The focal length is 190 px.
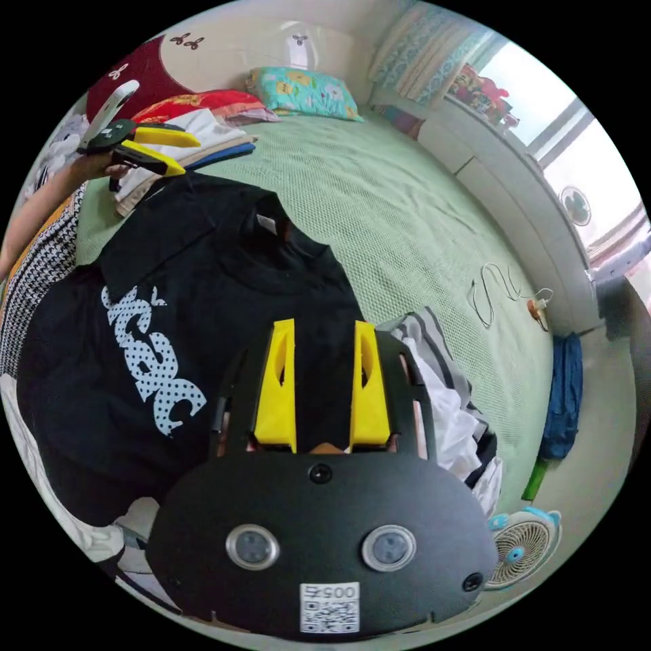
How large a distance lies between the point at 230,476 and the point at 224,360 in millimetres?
178

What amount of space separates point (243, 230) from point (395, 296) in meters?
0.255

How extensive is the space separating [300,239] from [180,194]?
9.66 inches

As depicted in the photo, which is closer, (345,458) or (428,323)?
(345,458)

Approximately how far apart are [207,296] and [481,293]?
590mm

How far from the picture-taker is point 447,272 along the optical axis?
1.198ft

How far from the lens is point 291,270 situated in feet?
0.812

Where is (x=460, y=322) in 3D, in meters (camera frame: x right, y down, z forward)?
(0.261, -0.013, 0.321)

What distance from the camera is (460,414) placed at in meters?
0.179

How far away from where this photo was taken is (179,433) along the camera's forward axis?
15.5cm

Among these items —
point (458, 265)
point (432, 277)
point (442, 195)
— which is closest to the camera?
point (432, 277)

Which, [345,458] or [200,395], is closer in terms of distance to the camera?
[345,458]

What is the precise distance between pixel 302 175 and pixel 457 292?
0.415m

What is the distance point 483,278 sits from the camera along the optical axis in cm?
43.2

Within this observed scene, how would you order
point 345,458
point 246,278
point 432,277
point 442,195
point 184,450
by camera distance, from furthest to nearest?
point 442,195 → point 432,277 → point 246,278 → point 184,450 → point 345,458

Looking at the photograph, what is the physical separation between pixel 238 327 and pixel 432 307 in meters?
0.307

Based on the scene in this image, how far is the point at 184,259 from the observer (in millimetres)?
212

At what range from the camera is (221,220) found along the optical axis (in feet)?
0.782

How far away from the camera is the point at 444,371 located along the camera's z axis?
0.210 metres

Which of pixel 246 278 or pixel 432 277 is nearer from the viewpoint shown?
pixel 246 278

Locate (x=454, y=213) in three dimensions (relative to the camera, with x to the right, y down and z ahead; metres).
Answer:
(0.458, -0.416, 0.517)

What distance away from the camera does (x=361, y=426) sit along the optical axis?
0.062 meters

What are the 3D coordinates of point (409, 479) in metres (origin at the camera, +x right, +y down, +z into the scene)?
(0.024, 0.044, 0.042)
